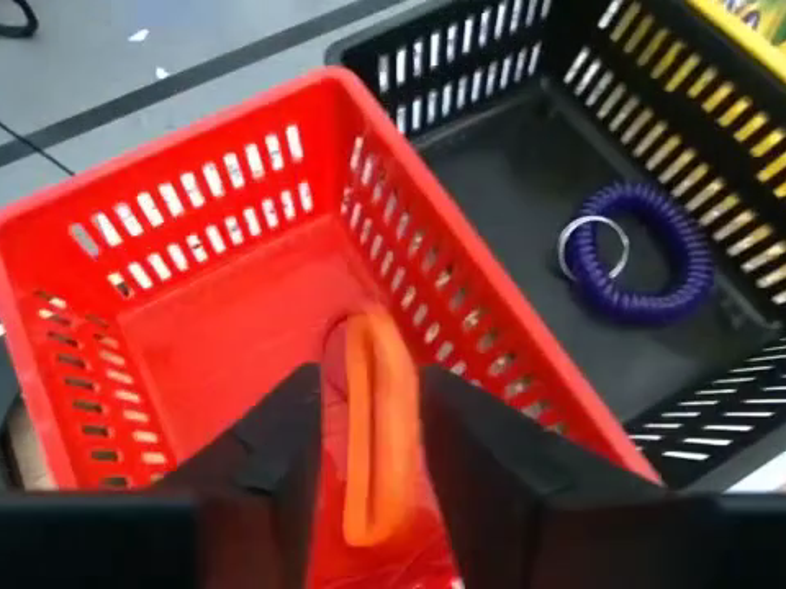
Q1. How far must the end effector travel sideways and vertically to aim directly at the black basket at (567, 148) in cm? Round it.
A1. 9 right / 4 up

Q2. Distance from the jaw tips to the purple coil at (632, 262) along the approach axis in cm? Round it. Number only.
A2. 9

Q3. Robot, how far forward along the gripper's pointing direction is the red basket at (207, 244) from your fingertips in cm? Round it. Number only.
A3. 8

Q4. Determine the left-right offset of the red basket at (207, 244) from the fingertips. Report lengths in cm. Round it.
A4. 5 left

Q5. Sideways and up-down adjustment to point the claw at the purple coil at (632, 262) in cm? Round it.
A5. 10 right / 0 up

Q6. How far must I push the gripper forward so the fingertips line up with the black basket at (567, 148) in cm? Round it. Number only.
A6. 12

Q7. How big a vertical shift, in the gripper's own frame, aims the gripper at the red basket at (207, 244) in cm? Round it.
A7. 1 up

